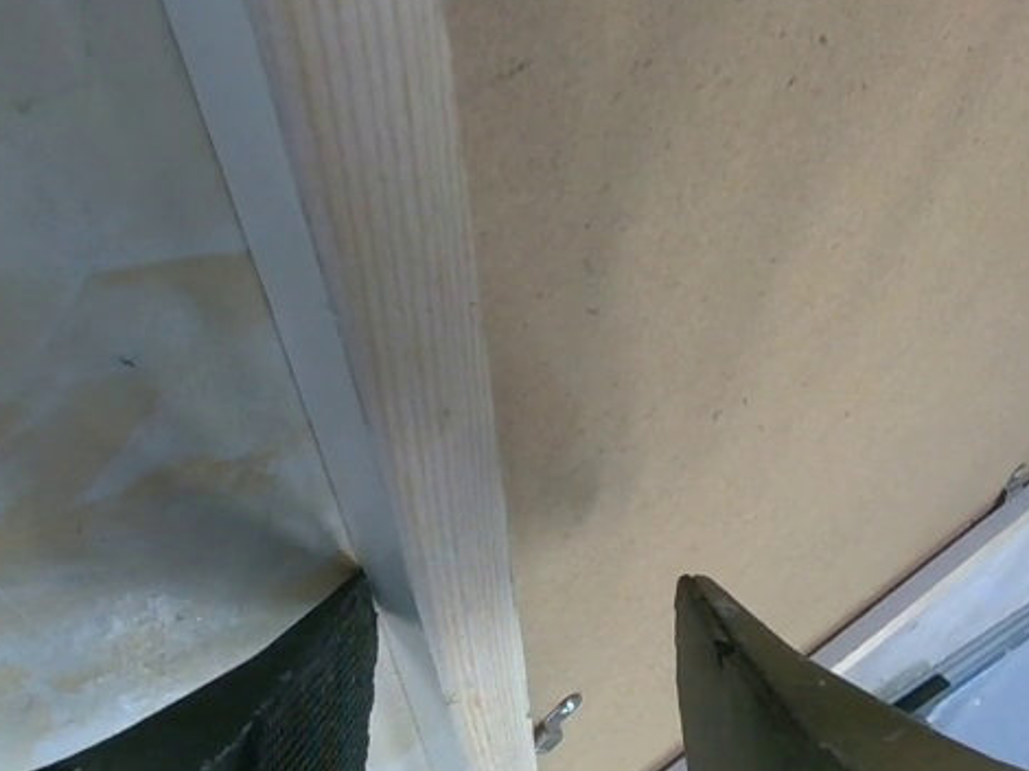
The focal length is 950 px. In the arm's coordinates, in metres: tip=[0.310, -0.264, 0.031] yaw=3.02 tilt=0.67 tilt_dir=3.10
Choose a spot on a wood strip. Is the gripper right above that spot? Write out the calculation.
Wood strip: pixel (379, 303)
Where the gripper would land: (504, 575)
Error right in the image ~ -0.016 m
Error up in the image ~ 0.062 m
Image right, in the arm's axes = (cos(yaw), sin(yaw)) = (cos(3.02), sin(3.02)) = (-0.993, 0.121)
Image up, in the arm's axes = (-sin(yaw), cos(yaw)) = (-0.121, -0.993)
Move = error right * image right + error up * image up = -0.016 * (-0.993, 0.121) + 0.062 * (-0.121, -0.993) = (0.008, -0.064) m
Target = tip + move = (0.310, -0.264) + (0.008, -0.064) = (0.318, -0.328) m
Distance to move = sqrt(0.008**2 + (-0.064)**2) = 0.064 m
Lined up (within 0.02 m)? 0.064 >= 0.02, so no
